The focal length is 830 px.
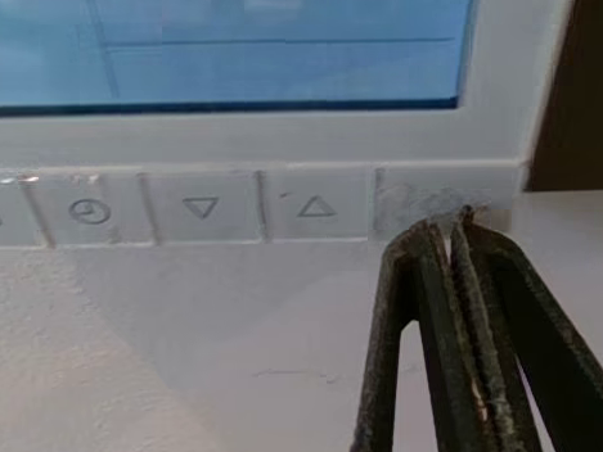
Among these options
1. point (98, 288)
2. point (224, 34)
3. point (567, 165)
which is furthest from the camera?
point (98, 288)

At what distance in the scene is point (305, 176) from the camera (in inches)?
4.40

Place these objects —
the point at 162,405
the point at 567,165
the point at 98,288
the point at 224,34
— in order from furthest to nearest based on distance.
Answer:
1. the point at 162,405
2. the point at 98,288
3. the point at 567,165
4. the point at 224,34

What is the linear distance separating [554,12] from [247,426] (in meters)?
0.137

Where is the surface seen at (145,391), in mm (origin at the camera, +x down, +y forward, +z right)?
(38, 189, -36)

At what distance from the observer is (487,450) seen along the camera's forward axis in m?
0.088

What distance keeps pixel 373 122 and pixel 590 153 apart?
1.33 inches

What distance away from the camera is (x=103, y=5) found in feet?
0.308

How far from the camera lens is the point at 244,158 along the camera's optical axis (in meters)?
0.111

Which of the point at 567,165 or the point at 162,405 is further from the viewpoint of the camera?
the point at 162,405

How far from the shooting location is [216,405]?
0.193 meters

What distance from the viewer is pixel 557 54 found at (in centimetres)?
9.8

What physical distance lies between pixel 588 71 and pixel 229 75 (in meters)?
0.045

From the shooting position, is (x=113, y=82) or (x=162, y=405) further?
(x=162, y=405)

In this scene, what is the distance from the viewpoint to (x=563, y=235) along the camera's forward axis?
150 millimetres

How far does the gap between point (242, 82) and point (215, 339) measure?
0.083 m

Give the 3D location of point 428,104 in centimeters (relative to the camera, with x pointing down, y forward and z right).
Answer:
(-1.5, 10.3, 1.6)

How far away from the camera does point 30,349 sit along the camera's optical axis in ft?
0.580

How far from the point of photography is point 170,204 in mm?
117

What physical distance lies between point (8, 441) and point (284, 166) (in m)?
0.133

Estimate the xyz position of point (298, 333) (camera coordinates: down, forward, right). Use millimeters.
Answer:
(23, 171, 0)

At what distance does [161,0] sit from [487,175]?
4.6 cm
